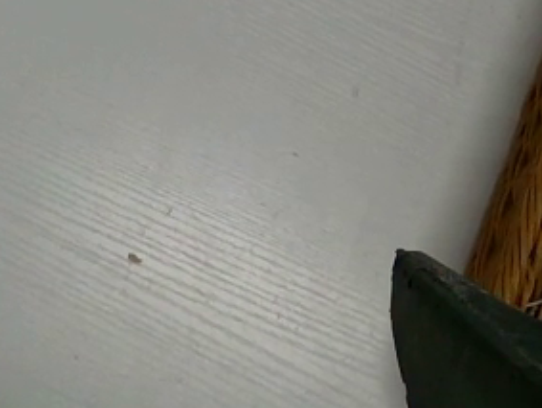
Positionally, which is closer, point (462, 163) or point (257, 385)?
point (257, 385)

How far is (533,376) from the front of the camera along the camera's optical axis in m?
0.088

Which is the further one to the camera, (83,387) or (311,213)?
(311,213)

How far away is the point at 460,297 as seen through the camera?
11.6 centimetres

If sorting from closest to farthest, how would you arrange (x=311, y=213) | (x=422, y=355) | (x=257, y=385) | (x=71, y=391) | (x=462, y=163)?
(x=422, y=355) → (x=71, y=391) → (x=257, y=385) → (x=311, y=213) → (x=462, y=163)

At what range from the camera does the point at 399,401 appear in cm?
38.3

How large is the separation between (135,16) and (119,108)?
53 millimetres

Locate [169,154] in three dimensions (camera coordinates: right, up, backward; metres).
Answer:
(-0.052, 0.026, -0.383)

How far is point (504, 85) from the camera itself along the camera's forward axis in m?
0.443

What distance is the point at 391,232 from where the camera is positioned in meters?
0.403

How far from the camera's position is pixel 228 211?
0.384 meters

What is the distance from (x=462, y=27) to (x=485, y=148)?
7.4cm

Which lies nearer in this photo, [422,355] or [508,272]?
[422,355]

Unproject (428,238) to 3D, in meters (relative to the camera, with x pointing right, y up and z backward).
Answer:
(0.082, -0.018, -0.408)

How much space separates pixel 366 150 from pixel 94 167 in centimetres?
14.5

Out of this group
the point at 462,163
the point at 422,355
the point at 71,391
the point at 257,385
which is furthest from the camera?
the point at 462,163

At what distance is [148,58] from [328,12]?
107mm

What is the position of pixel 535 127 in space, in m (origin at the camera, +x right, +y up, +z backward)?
(0.140, 0.041, -0.411)

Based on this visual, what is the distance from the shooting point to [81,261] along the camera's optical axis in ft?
1.178

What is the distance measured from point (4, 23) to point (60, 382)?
0.184 metres

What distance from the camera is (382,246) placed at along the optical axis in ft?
1.312

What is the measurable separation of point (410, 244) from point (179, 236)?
123 millimetres

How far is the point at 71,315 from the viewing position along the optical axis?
1.156 ft
